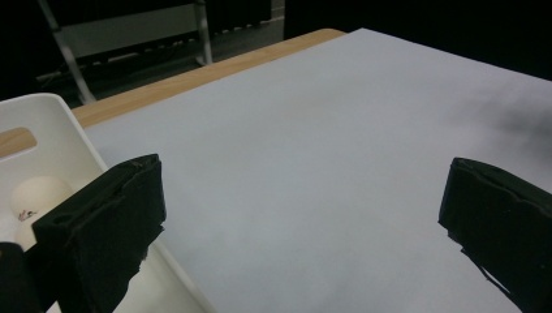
From where this photo was taken, how far away is the tray wall at pixel (46, 120)? No need to be exact.
22 centimetres
What is the true 3D distance from the ball at pixel (35, 196) to the tray wall at pixel (46, 120)? No need to be exact.
6 centimetres
Where along the depth axis is the ball at pixel (35, 196), counting from the camera? No need to be exact.
22 centimetres
At what distance from the camera does pixel (143, 142) appear? No need to be exact.
32 centimetres
Pixel (175, 61) — depth? No need to be exact.
202 centimetres
Estimate depth: pixel (155, 223). No need to be exact.
8 centimetres
